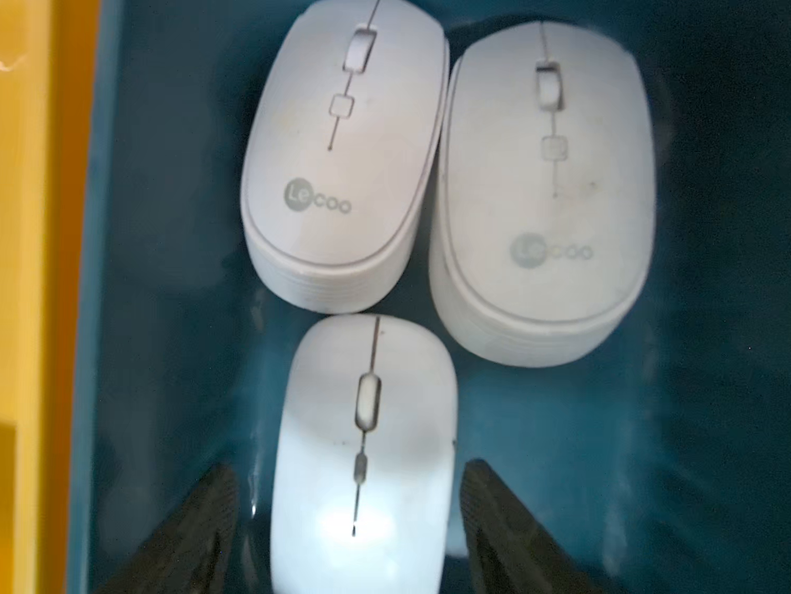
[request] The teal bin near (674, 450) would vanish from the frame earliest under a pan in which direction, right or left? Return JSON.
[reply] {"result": "left"}
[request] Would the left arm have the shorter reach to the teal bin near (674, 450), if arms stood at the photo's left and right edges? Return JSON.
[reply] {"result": "no"}
